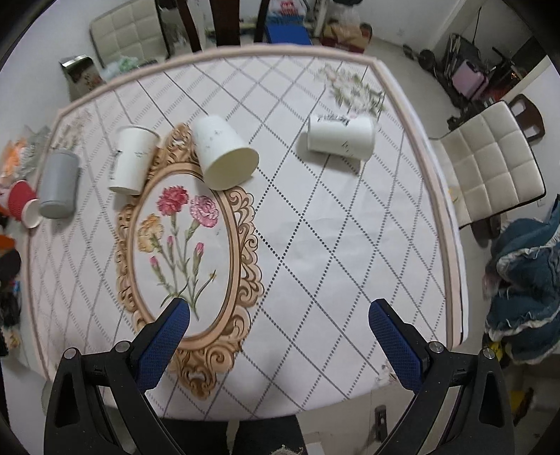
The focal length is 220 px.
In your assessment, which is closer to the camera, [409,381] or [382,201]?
[409,381]

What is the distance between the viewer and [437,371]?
4.8 centimetres

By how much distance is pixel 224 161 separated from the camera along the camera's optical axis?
23.0 centimetres

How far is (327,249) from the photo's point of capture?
27.7cm

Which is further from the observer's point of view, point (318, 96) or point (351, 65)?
point (351, 65)

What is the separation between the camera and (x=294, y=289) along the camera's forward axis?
26.1 centimetres

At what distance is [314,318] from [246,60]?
491mm

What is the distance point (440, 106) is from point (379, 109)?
2013 mm

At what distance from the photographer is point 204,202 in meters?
0.277

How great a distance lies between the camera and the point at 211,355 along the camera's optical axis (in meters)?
0.231

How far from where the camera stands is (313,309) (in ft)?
0.842

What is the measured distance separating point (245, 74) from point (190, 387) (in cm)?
52.7

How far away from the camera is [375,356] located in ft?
0.808

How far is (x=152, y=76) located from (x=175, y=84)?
9.0cm

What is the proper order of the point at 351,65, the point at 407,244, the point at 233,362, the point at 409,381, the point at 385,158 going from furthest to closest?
the point at 351,65 → the point at 385,158 → the point at 407,244 → the point at 233,362 → the point at 409,381

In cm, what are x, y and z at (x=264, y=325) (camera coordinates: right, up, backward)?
(-1.9, -11.9, -24.7)

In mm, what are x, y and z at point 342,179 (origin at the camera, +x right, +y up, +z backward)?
(91, 71, -303)

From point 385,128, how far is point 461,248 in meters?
0.265

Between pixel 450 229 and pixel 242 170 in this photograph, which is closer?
pixel 242 170

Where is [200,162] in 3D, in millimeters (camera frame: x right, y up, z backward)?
(-94, 78, -239)

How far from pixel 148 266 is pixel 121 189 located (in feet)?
0.368

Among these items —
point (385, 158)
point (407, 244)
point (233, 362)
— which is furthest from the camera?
point (385, 158)

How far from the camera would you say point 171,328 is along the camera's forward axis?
87 mm
